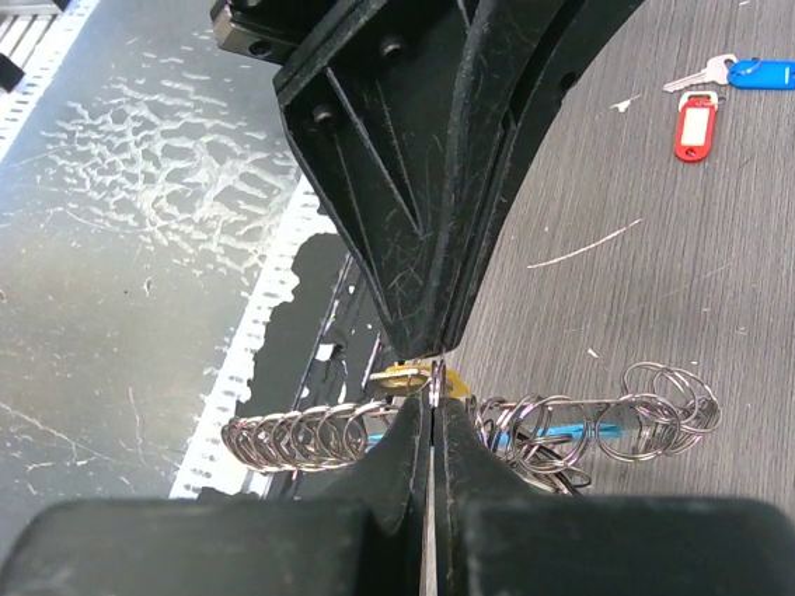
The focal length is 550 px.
Left or right: which direction should I push the blue-tagged key seen at column 755, row 73 to close its gap with the photo's centre line? left
Counting pixel columns from the left edge, does the red-tagged key seen at column 696, row 104 come after the middle column? yes
